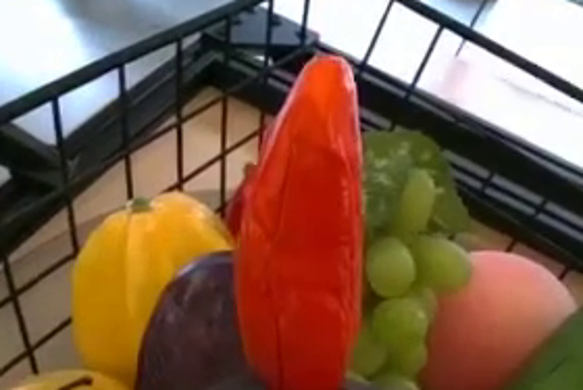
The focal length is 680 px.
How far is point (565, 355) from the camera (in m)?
0.232
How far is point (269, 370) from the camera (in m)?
0.107
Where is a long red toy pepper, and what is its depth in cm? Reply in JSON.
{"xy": [300, 249], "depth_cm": 10.4}
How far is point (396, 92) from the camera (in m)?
0.444
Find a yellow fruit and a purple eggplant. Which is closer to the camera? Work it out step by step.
Yellow fruit: pixel (165, 230), depth ≈ 22.9 cm
Purple eggplant: pixel (192, 359), depth ≈ 12.9 cm
Depths: 12.9 < 22.9
Answer: purple eggplant
